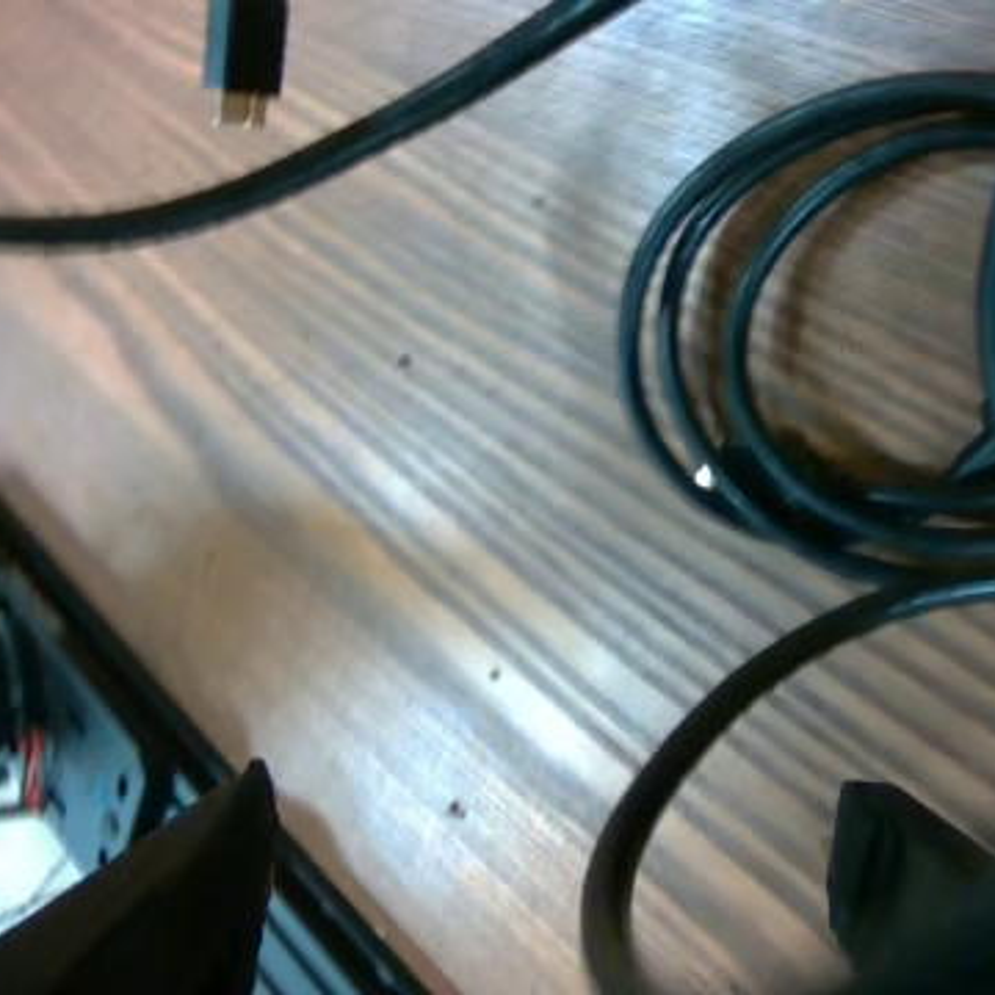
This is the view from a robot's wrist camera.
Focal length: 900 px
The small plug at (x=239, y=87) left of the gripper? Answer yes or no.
yes

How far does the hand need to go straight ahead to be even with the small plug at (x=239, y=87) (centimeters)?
For the fingertips to be even with the small plug at (x=239, y=87), the arm must advance 11.3 centimetres.

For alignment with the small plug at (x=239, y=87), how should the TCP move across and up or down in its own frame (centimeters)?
In the gripper's frame, pointing the fingers straight at the small plug at (x=239, y=87) calls for a shift of 6.3 centimetres to the left and 7.2 centimetres up.

